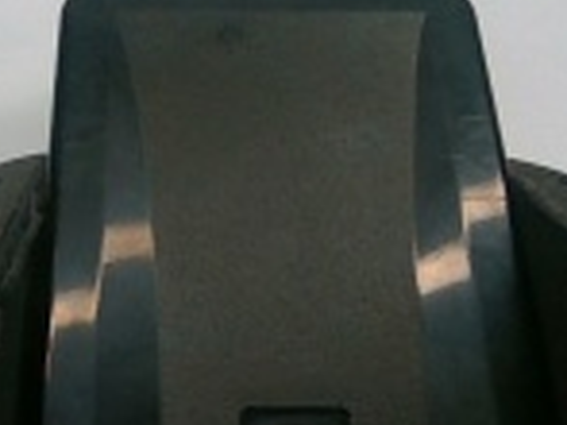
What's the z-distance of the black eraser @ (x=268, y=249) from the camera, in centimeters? Depth: 8.5cm.
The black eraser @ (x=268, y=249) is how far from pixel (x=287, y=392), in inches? I'd say 0.6in.
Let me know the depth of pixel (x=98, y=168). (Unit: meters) Roughly 0.087m.
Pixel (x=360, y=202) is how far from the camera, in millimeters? It's about 89mm away.
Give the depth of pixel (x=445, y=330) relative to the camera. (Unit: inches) Around 3.3in.
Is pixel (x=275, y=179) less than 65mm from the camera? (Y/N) N
